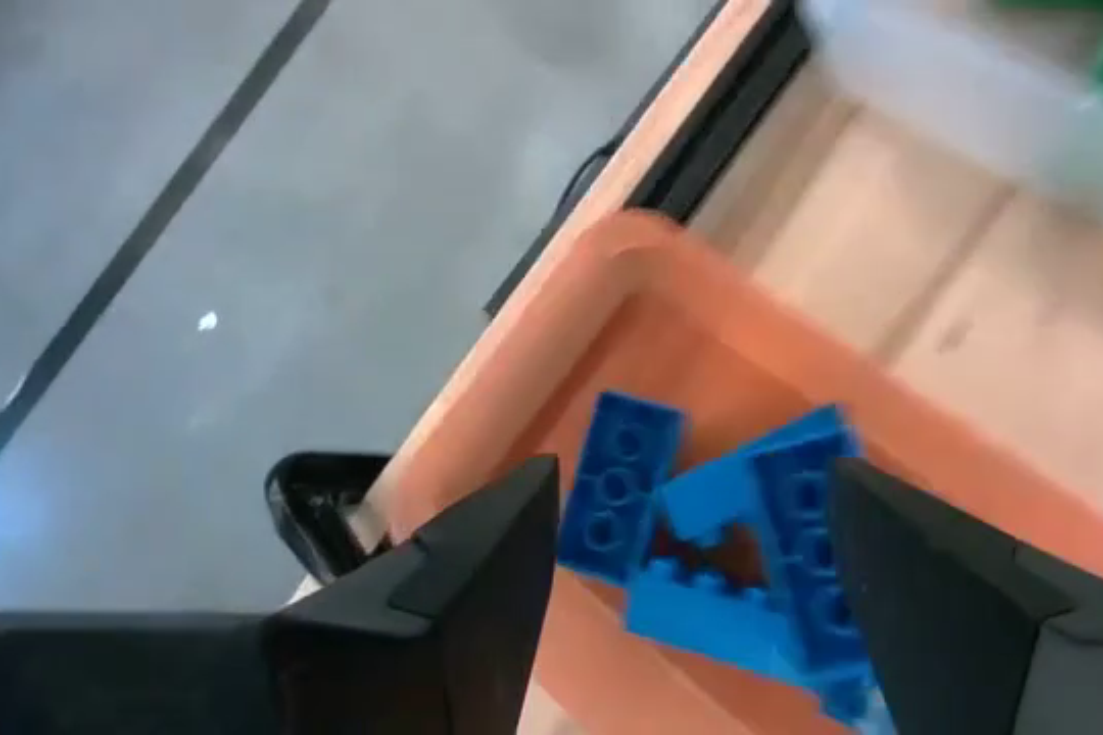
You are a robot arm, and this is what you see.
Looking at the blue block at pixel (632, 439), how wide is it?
Around 26 millimeters, I'd say.
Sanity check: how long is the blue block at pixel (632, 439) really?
Probably 60 millimeters.
